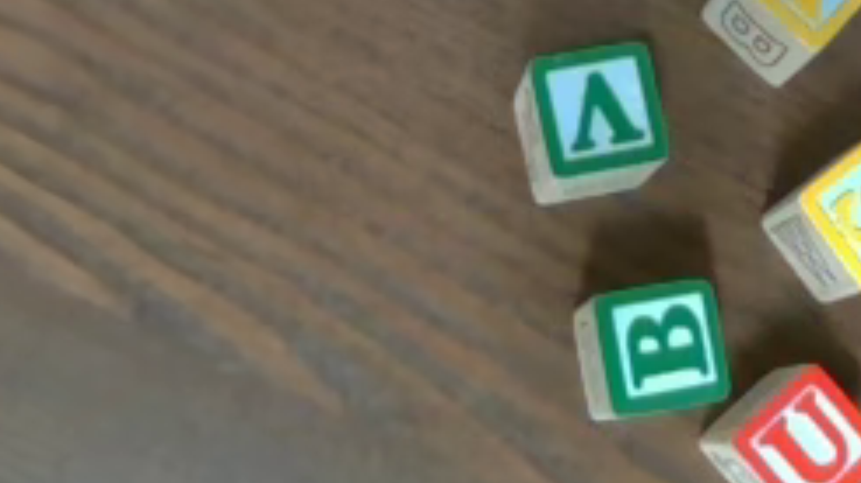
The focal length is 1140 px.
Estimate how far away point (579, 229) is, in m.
0.306
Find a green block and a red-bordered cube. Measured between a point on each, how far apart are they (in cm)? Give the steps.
Green block: at (649, 327), depth ≈ 27.6 cm
Red-bordered cube: at (796, 449), depth ≈ 27.9 cm
Difference across the image ≈ 4.7 cm
Depth difference = 27.9 − 27.6 = 0.3 cm
Straight-line distance = √(difference across the image² + depth difference²) = √(4.7² + 0.3²) = 4.7 cm
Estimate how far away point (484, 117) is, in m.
0.304
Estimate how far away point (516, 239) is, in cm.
30.4
